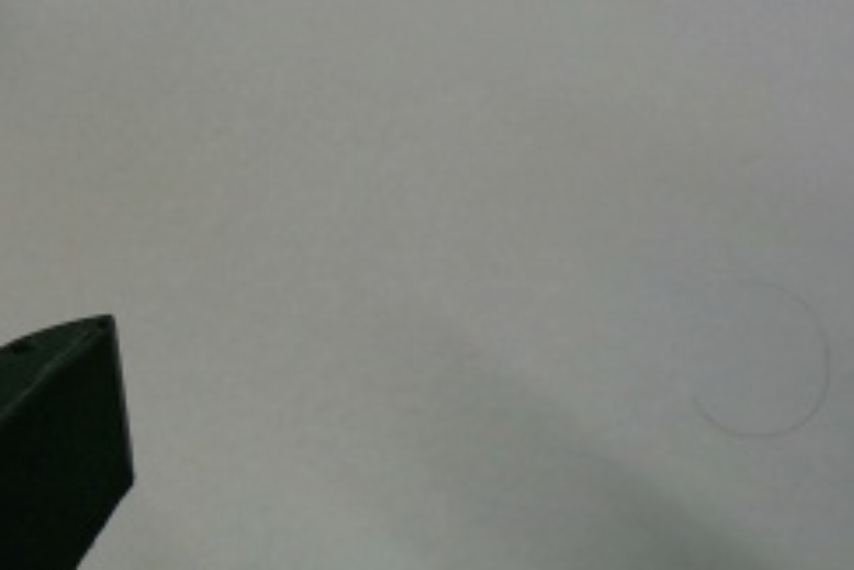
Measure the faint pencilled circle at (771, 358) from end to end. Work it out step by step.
Actual size ≈ 2.6 cm
Edges: (694, 358), (827, 358)
Size in pixels = 827 - 694 = 133 px
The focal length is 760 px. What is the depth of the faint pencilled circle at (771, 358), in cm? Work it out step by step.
Distance = focal length × actual size / size in pixels = 760 × 2.6 / 133 = 14.9 cm
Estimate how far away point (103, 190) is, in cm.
23.3
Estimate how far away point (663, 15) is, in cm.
23.2
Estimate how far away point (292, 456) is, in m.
0.17
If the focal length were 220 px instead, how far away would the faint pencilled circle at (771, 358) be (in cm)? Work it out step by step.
Distance = focal length × actual size / size in pixels = 220 × 2.6 / 133 = 4.3 cm
